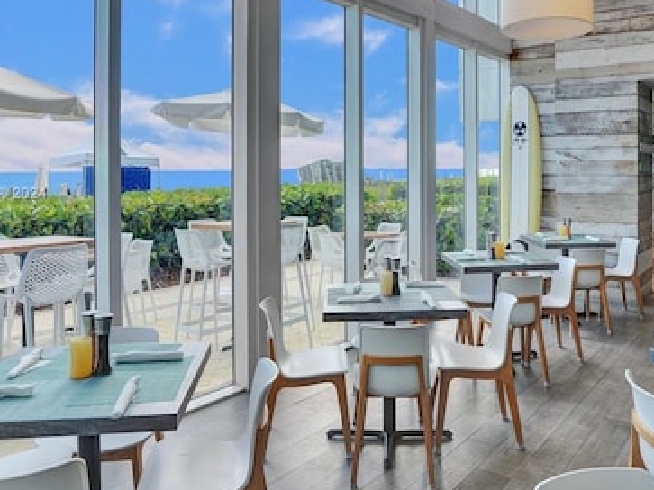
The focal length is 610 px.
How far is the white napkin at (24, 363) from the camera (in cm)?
241.3
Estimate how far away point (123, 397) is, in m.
2.02
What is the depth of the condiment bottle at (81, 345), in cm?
226.4
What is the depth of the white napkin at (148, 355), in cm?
249.6
